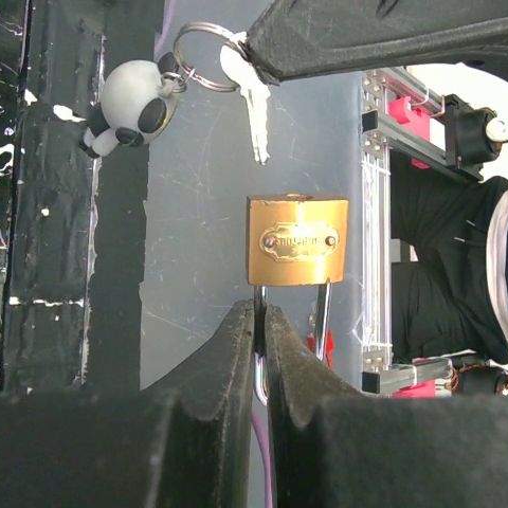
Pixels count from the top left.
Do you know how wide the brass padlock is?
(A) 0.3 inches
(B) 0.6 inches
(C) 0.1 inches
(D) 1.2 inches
(D) 1.2 inches
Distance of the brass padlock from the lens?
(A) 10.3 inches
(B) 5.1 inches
(B) 5.1 inches
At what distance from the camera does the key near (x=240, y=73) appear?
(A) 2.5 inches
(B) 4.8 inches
(B) 4.8 inches
